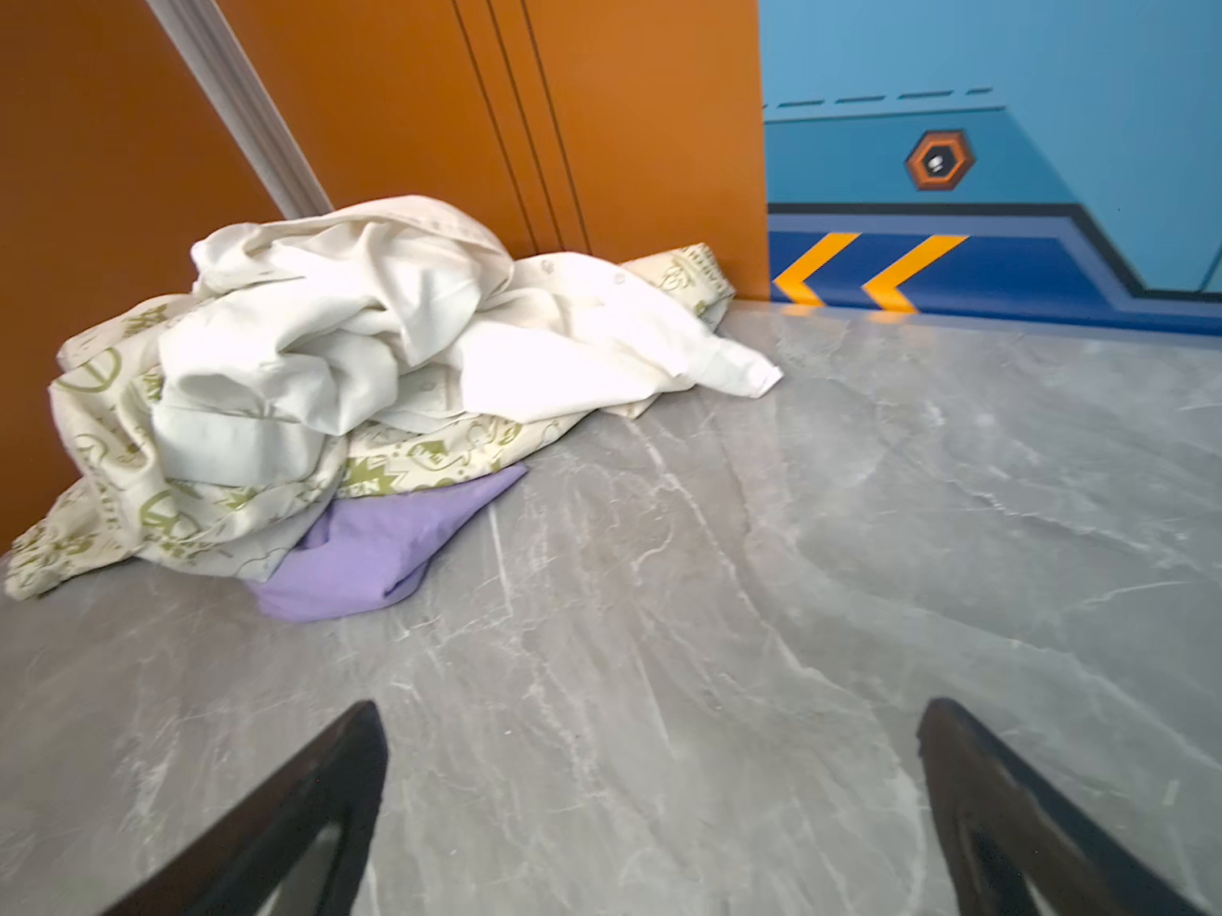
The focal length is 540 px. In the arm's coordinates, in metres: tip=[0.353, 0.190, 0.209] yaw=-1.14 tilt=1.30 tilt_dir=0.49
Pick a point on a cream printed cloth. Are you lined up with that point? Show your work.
Cream printed cloth: pixel (199, 527)
Going straight down, the gripper lands at: (745, 909)
Offset right in the picture ≈ -0.283 m
Offset up in the picture ≈ 0.157 m
Picture right, in the arm's axes = (cos(yaw), sin(yaw)) = (cos(-1.14), sin(-1.14)) = (0.418, -0.909)
Picture up, in the arm's axes = (-sin(yaw), cos(yaw)) = (0.909, 0.418)
Move = offset right * picture right + offset up * picture up = -0.283 * (0.418, -0.909) + 0.157 * (0.909, 0.418) = (0.024, 0.323) m
New position = tip + move = (0.353, 0.190) + (0.024, 0.323) = (0.377, 0.513) m
Distance to move = sqrt(0.024^2 + 0.323^2) = 0.324 m
Lined up (within 0.02 m)? 0.324 >= 0.02, so no
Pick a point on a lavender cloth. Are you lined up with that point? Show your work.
Lavender cloth: pixel (356, 564)
Going straight down, the gripper lands at: (745, 909)
Offset right in the picture ≈ -0.231 m
Offset up in the picture ≈ 0.169 m
Picture right, in the arm's axes = (cos(yaw), sin(yaw)) = (cos(-1.14), sin(-1.14)) = (0.418, -0.909)
Picture up, in the arm's axes = (-sin(yaw), cos(yaw)) = (0.909, 0.418)
Move = offset right * picture right + offset up * picture up = -0.231 * (0.418, -0.909) + 0.169 * (0.909, 0.418) = (0.057, 0.281) m
New position = tip + move = (0.353, 0.190) + (0.057, 0.281) = (0.410, 0.471) m
Distance to move = sqrt(0.057^2 + 0.281^2) = 0.287 m
Lined up (within 0.02 m)? 0.287 >= 0.02, so no
